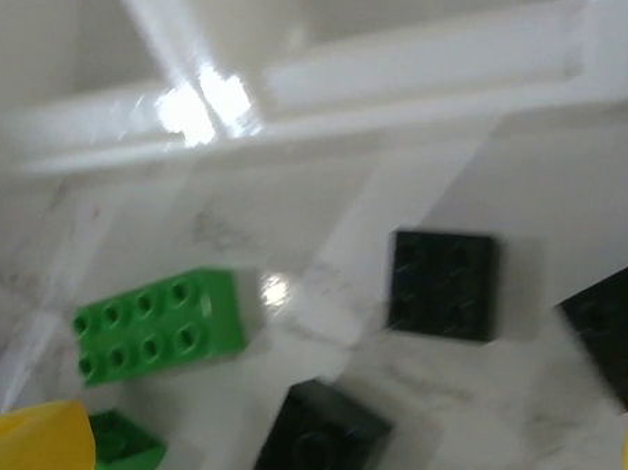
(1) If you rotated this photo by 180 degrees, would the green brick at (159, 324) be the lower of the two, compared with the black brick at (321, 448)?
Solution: yes
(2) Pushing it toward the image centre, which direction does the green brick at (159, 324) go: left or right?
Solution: right
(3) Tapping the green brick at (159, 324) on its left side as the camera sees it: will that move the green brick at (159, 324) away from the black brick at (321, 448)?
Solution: no
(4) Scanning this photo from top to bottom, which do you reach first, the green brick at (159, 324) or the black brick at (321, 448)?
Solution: the green brick
